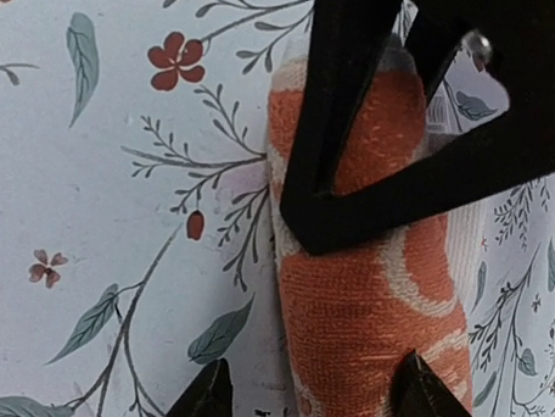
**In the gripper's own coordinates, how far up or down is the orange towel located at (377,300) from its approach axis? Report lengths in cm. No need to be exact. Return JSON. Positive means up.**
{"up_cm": 2}

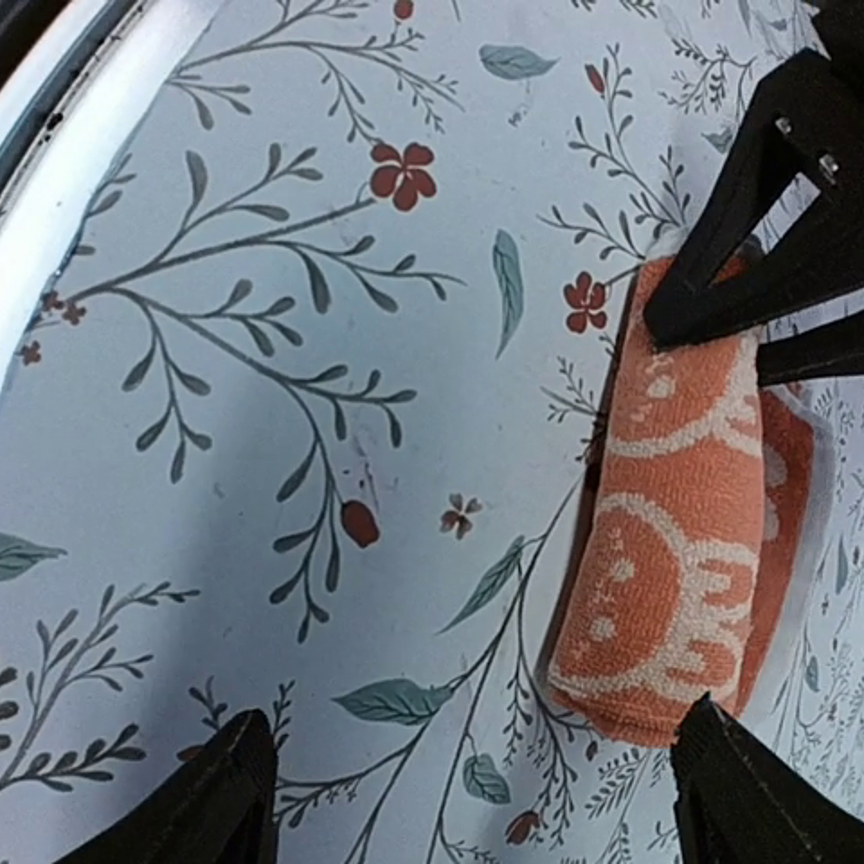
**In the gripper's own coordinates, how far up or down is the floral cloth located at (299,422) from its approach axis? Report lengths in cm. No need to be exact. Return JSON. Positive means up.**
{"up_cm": 4}

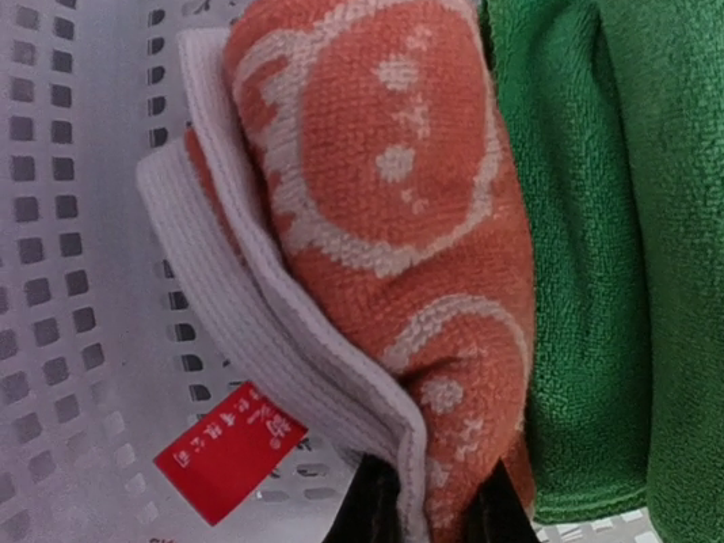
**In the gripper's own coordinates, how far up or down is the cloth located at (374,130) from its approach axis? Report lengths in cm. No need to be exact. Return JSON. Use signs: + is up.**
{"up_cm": 7}

